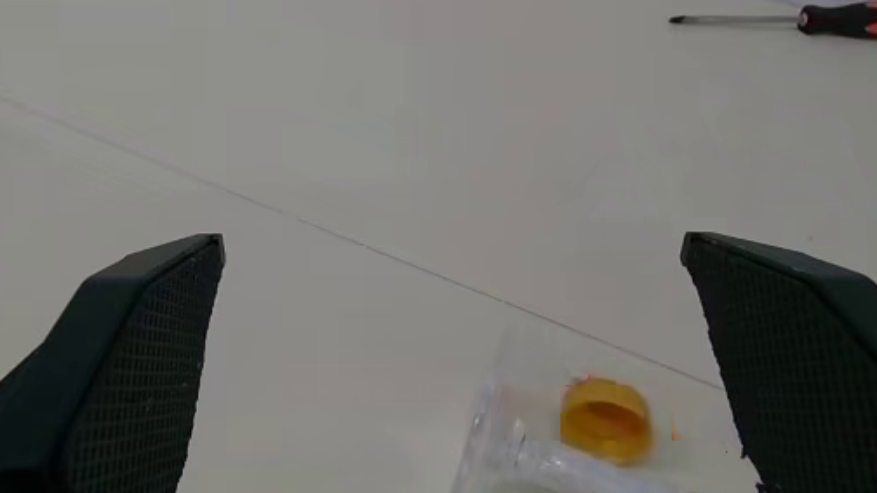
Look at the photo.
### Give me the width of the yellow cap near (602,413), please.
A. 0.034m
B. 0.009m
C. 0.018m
A.

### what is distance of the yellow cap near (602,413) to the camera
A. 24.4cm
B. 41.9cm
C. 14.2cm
A.

